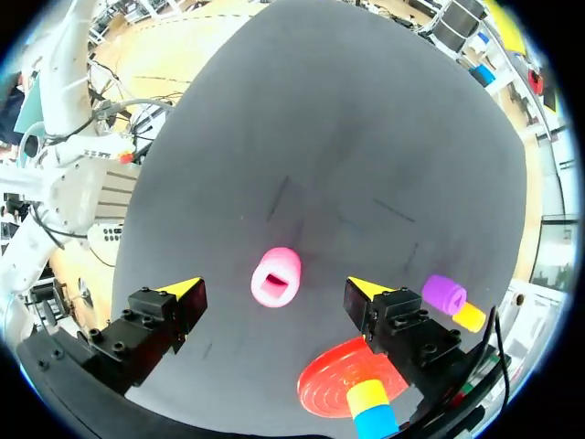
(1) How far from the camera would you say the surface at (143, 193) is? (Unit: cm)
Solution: Maybe 20 cm.
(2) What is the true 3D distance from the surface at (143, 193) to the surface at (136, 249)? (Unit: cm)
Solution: About 8 cm, straight-line.
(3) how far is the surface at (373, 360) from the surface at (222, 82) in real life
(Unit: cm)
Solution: I'd say 37 cm.
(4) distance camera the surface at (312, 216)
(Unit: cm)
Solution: Approximately 18 cm.
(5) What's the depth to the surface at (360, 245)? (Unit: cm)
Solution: Roughly 18 cm.
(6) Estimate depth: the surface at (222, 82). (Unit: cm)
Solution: It's 19 cm away.
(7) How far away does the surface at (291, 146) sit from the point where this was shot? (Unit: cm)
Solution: It's 18 cm away.
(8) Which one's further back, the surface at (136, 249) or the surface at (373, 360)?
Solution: The surface at (136, 249) is more distant.
